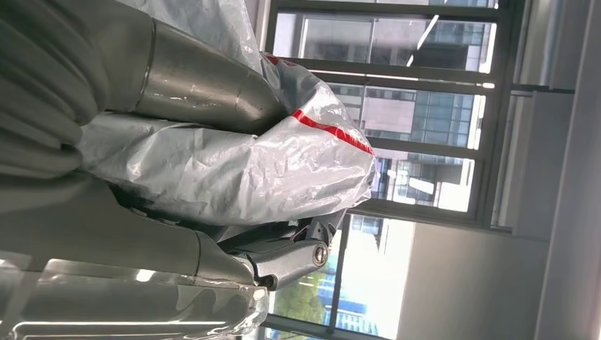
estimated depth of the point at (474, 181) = 2.43 metres
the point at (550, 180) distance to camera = 2.26 metres
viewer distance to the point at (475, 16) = 2.47 metres
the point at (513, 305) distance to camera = 2.25 metres
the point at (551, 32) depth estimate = 2.32 metres
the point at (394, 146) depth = 2.62 metres
